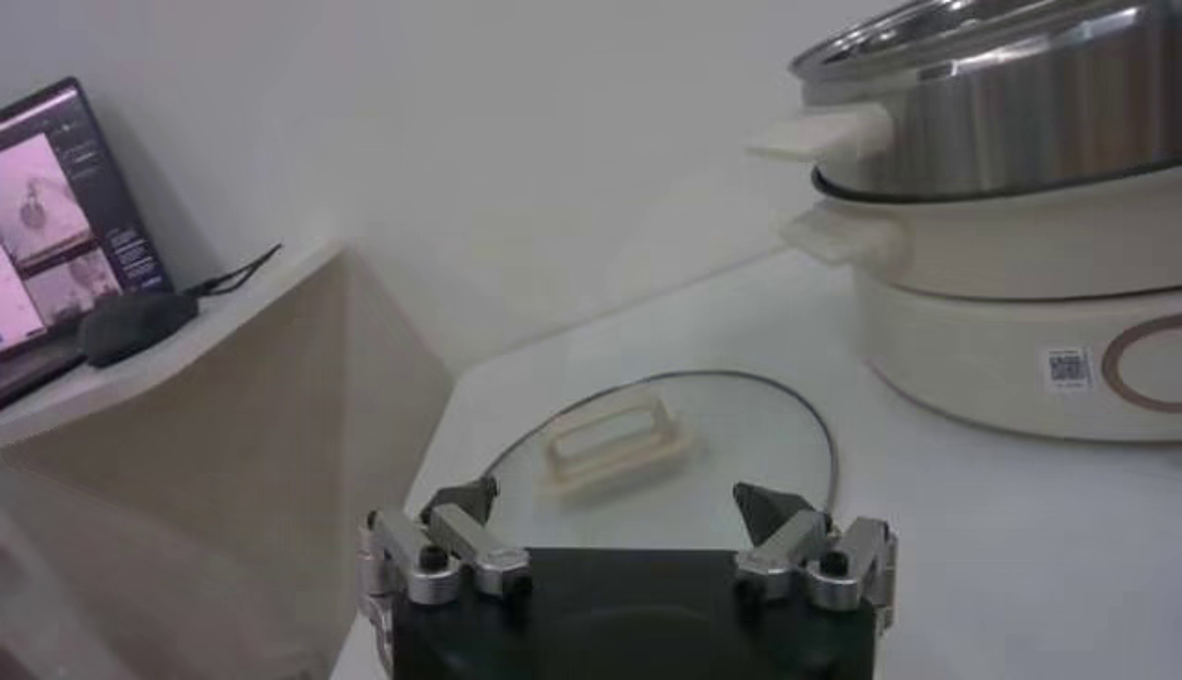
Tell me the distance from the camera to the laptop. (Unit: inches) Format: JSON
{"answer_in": 26.6}
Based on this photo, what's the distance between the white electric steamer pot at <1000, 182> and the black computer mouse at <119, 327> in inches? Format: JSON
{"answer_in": 23.5}
